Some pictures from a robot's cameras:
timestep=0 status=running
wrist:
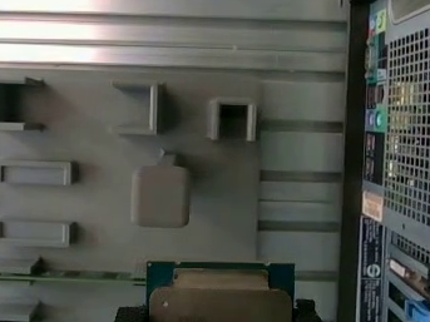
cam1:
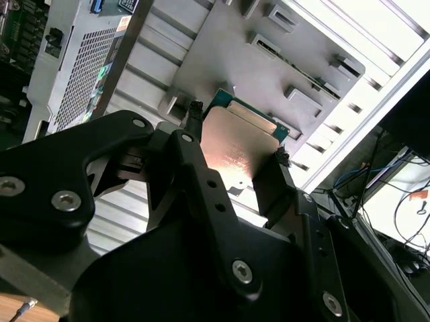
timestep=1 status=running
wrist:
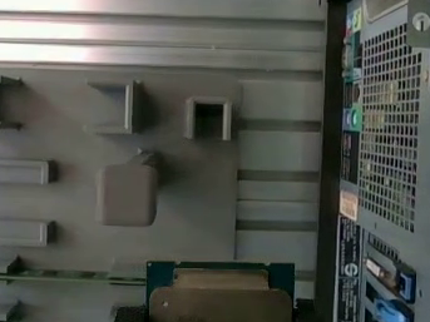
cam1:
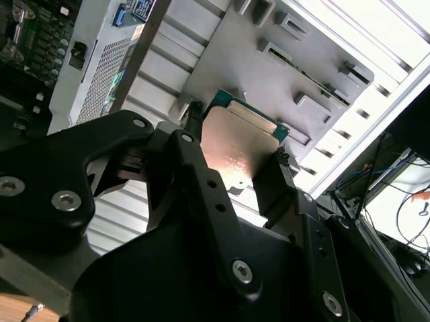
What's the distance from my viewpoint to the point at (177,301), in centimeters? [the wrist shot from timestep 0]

15.1

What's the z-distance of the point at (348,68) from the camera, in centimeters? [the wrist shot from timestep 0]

37.7

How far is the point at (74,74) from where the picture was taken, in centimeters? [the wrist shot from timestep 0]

37.9

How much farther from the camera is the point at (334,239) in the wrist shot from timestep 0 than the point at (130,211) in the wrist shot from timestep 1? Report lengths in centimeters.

15.8

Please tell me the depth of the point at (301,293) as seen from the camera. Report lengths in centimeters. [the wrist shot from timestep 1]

40.8

